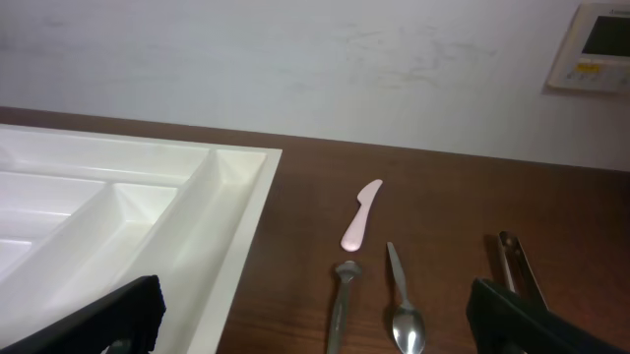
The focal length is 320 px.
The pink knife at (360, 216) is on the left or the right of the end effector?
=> Confirmed: right.
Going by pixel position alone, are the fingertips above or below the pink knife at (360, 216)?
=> In the image, the fingertips are below the pink knife at (360, 216).
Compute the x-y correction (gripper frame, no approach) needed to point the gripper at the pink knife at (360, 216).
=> It's 0.060 m to the right and 0.146 m down in the gripper's frame.
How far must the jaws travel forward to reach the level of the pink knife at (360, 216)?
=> Estimated 0.278 m.
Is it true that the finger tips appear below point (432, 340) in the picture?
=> No.
